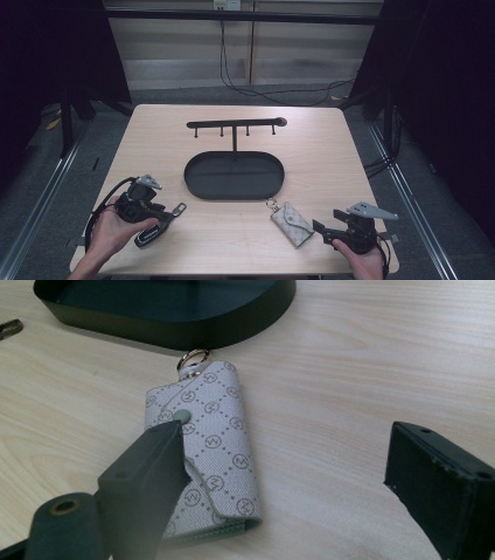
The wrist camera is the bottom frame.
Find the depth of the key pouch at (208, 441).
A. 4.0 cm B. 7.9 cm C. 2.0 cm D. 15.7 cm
D
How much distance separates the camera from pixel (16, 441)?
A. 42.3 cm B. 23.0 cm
B
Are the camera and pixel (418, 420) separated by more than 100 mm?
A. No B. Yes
B
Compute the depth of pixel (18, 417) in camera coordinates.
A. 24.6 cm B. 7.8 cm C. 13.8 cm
A
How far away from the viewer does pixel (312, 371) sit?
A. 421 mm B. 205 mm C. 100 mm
B
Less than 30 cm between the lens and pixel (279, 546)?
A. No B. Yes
B
